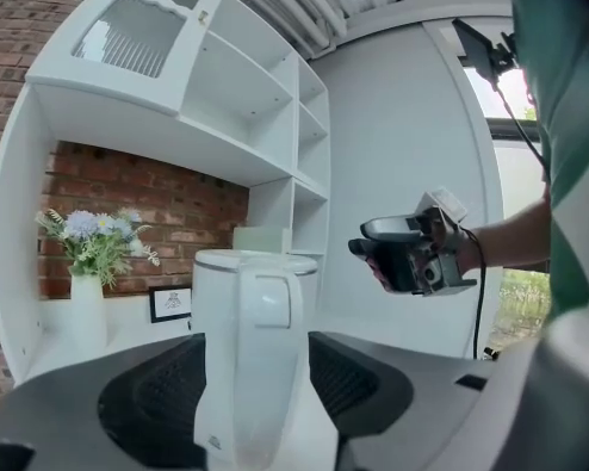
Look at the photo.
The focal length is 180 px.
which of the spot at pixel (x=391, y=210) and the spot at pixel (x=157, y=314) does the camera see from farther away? spot at pixel (x=391, y=210)
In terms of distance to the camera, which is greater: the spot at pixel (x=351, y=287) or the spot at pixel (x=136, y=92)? spot at pixel (x=351, y=287)
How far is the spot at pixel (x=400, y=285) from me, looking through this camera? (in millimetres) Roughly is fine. 263
